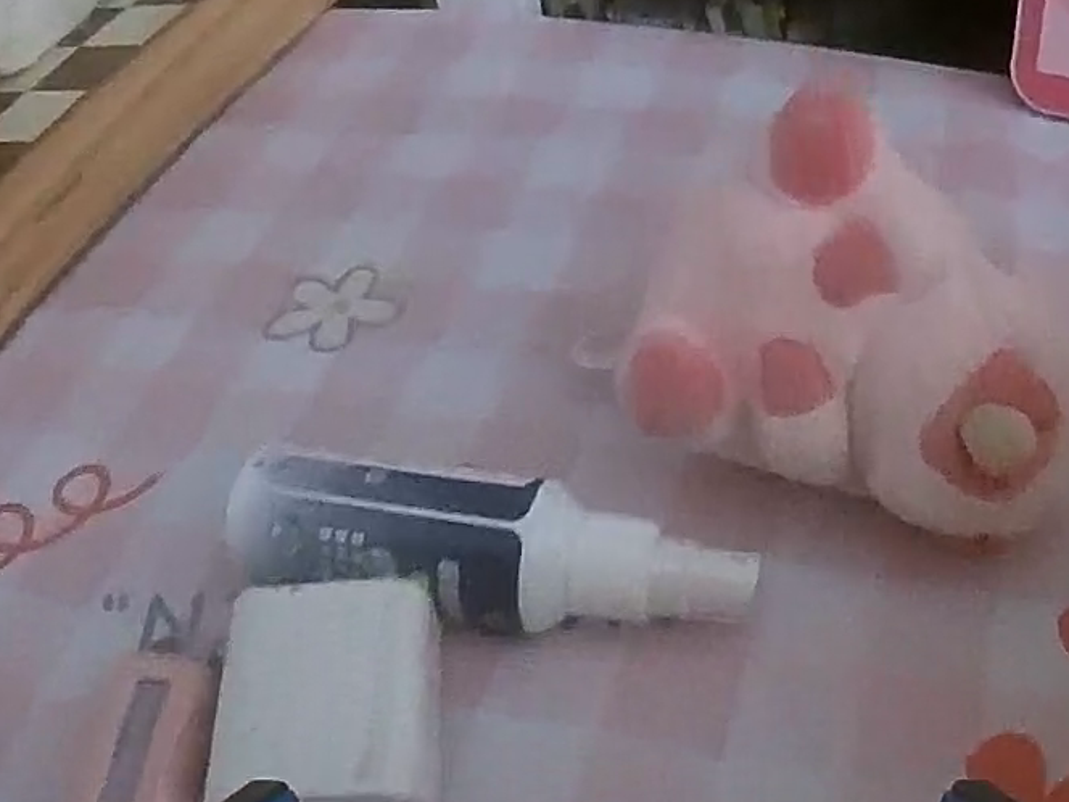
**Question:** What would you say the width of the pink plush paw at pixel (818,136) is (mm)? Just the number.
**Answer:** 22

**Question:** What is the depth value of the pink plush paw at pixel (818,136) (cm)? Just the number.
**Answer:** 23.5

